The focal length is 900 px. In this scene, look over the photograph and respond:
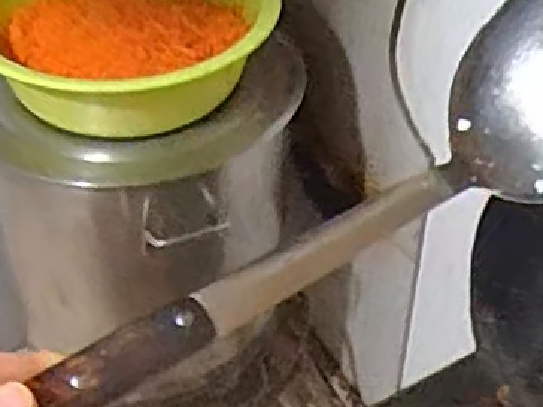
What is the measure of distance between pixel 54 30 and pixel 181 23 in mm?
157

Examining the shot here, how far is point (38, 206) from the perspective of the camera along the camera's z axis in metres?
1.16

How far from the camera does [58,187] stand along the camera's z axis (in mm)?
1135

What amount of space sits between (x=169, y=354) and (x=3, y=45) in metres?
0.88

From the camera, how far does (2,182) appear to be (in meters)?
1.16

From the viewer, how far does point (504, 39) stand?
40.1 centimetres

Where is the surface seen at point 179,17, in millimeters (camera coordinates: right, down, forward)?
(-115, -232, 1129)

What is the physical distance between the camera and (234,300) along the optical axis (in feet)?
1.08

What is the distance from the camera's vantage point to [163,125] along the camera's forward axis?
111.2 cm

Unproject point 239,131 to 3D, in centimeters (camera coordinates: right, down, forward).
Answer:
(-4.0, -8.8, 112.1)

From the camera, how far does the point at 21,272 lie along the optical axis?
1199 millimetres

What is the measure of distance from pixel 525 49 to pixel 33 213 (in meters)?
0.88

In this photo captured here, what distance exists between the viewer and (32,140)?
44.42 inches

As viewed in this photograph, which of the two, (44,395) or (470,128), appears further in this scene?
(470,128)

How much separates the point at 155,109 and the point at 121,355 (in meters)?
0.81

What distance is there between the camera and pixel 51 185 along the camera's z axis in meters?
1.14

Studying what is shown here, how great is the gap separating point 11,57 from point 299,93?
0.35 m

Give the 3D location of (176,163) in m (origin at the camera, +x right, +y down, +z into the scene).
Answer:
(-0.117, -0.050, 1.115)
